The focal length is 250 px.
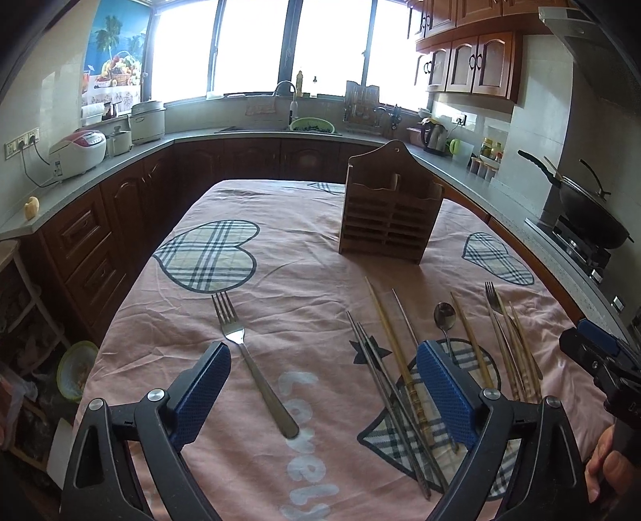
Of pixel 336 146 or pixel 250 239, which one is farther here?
pixel 336 146

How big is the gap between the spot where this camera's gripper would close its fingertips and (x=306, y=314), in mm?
153

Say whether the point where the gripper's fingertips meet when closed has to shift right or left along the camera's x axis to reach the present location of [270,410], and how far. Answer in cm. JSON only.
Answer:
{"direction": "left", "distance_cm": 4.7}

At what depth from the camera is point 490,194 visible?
74.7cm

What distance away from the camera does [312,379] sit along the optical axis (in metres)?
0.22

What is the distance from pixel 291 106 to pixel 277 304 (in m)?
1.74

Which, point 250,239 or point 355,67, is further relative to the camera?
point 355,67

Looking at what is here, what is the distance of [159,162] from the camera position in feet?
3.53

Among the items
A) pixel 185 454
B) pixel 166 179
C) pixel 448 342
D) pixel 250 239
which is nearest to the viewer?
pixel 185 454

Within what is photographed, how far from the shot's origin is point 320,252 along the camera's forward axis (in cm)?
38.5

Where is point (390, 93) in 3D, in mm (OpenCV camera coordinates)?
(577, -1572, 1676)

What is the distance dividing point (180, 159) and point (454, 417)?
170.5cm

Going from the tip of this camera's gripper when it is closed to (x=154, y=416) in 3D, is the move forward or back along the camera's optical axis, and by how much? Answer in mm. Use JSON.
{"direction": "back", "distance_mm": 78}

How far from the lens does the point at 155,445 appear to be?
0.136 ft

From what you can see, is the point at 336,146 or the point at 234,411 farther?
the point at 336,146

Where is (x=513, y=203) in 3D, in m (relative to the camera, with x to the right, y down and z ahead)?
(0.763, -0.285, 0.749)

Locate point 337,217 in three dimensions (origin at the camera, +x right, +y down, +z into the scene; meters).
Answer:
(0.027, -0.114, 0.488)

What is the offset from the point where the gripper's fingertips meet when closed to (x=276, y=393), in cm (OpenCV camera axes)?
(-4.3, 7.4, 7.2)

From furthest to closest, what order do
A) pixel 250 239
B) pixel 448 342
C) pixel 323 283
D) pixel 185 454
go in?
pixel 250 239 → pixel 323 283 → pixel 448 342 → pixel 185 454

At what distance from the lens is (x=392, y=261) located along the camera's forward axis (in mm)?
387

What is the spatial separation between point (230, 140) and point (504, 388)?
158.5 centimetres

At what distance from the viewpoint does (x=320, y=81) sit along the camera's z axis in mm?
1585

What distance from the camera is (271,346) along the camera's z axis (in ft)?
0.79

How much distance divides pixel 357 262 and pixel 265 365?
21.4 centimetres

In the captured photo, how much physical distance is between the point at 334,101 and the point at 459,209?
1.51m

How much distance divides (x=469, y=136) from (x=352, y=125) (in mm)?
862

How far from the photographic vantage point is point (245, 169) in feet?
4.48
